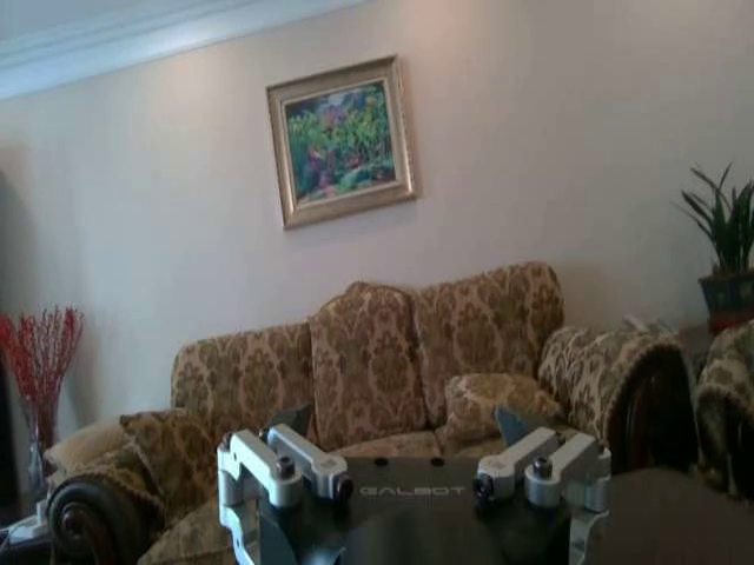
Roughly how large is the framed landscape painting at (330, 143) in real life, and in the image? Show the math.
Physical span ≈ 77.0 cm
Endpoints: (276, 151), (407, 133)
Span in pixels = √((407 − 276)² + (151 − 133)²) = 132 px
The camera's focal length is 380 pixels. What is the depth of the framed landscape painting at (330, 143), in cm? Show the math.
Depth = focal length × physical span / span in pixels = 380 × 77.0 / 132 = 221.7 cm
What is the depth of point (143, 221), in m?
2.270
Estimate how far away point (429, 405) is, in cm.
182.8
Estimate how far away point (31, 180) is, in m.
2.299
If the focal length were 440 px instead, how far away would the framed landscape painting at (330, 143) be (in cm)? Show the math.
Depth = focal length × physical span / span in pixels = 440 × 77.0 / 132 = 256.7 cm
